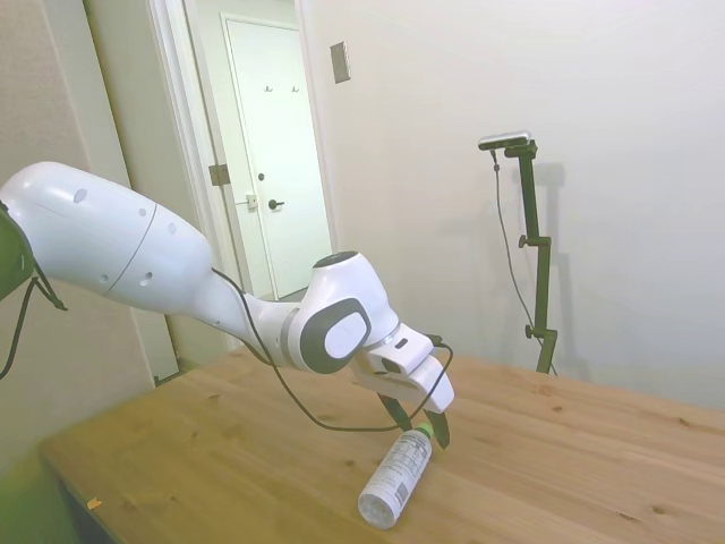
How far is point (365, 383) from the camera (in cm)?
76.0
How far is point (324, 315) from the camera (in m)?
0.566
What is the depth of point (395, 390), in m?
0.688
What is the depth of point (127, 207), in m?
0.424
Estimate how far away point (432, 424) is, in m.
0.678
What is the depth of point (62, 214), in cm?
39.0
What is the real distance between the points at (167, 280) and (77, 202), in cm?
10.3
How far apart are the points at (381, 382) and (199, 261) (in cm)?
36.7
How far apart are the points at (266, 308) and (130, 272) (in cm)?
24.4
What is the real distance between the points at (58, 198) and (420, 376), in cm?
46.0
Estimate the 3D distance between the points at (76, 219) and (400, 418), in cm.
56.8
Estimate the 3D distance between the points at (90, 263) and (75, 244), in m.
0.021
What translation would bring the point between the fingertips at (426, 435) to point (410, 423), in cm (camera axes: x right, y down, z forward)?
-2.3, -1.0, 3.3
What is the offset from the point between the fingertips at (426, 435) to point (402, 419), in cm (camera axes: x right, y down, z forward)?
-3.8, -1.9, 2.2
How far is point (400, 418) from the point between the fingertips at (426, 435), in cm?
5.1
